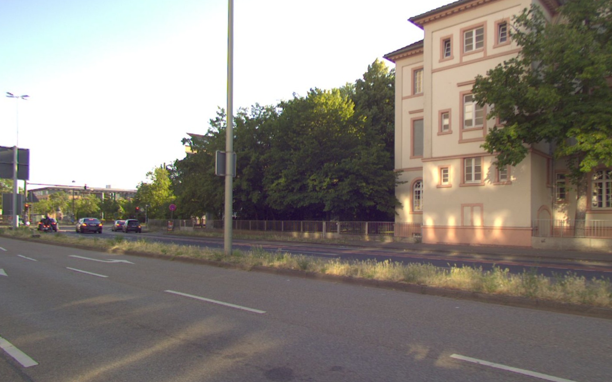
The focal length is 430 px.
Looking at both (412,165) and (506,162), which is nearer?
(506,162)

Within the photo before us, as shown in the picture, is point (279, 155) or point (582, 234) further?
point (279, 155)

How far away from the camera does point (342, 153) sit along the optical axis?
98.2ft

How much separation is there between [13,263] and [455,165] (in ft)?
67.2

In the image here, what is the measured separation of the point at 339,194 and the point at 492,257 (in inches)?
476

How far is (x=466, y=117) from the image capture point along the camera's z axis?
23.5m

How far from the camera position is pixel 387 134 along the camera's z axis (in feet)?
133

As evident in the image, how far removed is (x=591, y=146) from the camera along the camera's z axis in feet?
56.6

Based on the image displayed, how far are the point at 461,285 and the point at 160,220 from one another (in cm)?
6217

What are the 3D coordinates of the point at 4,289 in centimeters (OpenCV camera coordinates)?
(-627, 201, 902)

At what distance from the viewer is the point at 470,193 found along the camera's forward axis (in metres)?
22.9

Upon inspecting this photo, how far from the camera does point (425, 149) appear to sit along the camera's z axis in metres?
24.8

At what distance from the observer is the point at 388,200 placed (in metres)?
29.4

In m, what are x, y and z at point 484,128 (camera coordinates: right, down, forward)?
(9.39, -3.17, 22.61)

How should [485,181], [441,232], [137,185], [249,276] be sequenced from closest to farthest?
[249,276] < [485,181] < [441,232] < [137,185]

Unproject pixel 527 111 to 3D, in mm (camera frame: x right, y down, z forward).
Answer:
(9703, -3398, 18897)

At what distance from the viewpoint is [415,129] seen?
98.1 feet

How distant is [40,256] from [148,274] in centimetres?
871

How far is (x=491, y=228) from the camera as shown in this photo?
72.1 feet

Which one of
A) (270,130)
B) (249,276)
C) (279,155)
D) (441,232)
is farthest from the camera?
(270,130)

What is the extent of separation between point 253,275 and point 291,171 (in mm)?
19847

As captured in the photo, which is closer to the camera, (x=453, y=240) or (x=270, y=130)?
(x=453, y=240)

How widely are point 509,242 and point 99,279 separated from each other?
18.7 metres
